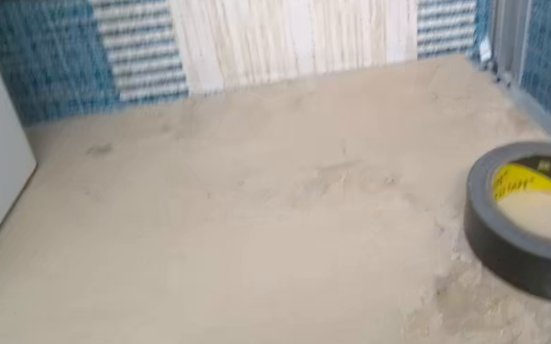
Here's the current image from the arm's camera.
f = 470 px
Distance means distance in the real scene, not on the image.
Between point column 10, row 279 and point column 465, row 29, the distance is 46.0 cm.
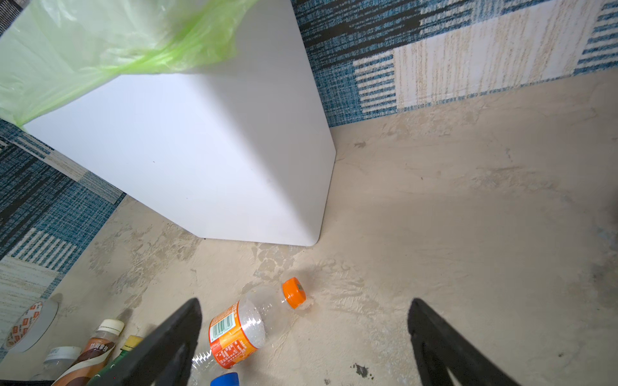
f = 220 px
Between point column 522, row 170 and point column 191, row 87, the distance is 38.3 cm.
